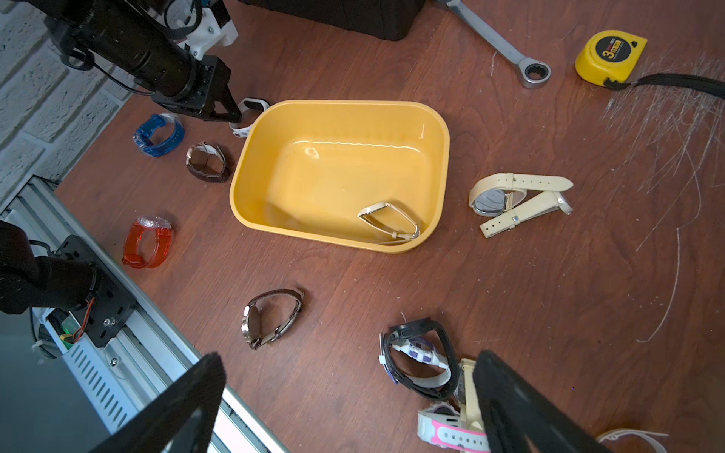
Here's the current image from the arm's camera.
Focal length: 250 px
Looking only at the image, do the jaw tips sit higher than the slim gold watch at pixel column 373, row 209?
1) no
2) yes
1
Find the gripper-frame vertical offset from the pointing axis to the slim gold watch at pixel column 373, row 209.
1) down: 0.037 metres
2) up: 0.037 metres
1
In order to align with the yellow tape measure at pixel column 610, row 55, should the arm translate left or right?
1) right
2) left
1
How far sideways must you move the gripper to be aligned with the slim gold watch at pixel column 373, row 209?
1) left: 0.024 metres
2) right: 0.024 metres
2
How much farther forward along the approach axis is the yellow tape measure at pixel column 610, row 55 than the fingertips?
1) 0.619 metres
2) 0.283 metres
2
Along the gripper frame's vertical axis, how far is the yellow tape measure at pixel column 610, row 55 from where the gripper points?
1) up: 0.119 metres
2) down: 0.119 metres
1
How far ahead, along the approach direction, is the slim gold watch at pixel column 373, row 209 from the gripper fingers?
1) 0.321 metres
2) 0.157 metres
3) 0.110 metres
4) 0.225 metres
4
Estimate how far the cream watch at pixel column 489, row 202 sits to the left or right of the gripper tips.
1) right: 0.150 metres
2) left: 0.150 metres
1
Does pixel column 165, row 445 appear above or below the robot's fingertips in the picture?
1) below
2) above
1
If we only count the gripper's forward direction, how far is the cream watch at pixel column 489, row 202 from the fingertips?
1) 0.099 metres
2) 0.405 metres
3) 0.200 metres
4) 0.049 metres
3
